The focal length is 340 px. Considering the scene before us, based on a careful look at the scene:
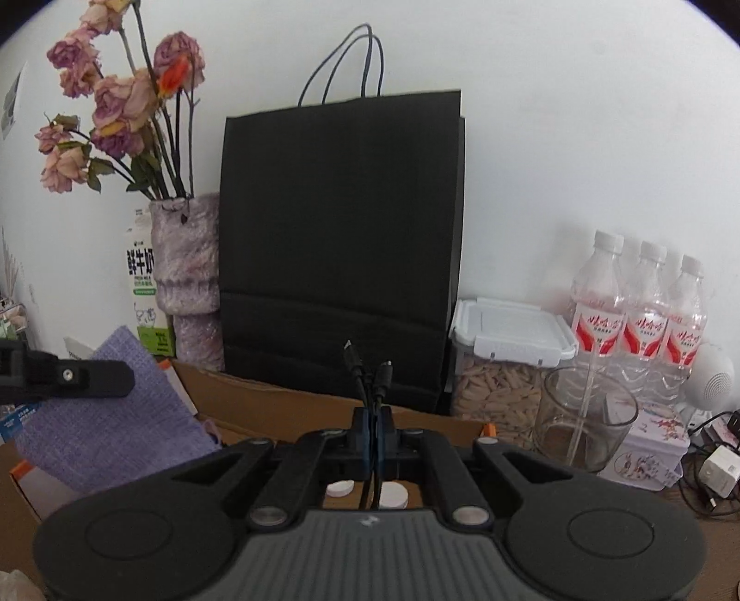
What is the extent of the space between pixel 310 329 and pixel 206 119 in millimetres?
362

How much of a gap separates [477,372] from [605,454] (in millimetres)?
137

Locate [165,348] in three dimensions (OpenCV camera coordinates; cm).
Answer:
(-32.5, 2.3, 47.2)

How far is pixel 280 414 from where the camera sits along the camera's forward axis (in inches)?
12.04

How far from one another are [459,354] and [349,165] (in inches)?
7.56

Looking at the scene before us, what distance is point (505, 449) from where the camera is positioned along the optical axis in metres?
0.083

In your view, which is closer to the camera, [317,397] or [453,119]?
[453,119]

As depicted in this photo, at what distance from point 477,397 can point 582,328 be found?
0.131 meters

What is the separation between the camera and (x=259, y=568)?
0.041 m

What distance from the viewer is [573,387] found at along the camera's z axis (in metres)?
0.260

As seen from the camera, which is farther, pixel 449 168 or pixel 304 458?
pixel 449 168

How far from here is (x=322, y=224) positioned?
30.0 centimetres

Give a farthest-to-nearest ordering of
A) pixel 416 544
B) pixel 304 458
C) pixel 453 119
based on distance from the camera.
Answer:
1. pixel 453 119
2. pixel 304 458
3. pixel 416 544

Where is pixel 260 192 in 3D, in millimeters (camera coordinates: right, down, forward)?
(-111, -140, 309)

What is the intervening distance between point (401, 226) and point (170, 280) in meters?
0.284

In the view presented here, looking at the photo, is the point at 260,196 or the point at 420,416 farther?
the point at 260,196

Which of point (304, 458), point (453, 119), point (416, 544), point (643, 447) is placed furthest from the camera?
point (643, 447)

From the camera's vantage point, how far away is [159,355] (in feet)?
1.564

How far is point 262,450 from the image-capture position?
0.082m

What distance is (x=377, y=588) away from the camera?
3.9 cm

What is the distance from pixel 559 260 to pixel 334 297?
0.818 feet

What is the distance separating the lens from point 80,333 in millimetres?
777

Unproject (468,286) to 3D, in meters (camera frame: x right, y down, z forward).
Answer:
(0.112, -0.055, 0.386)
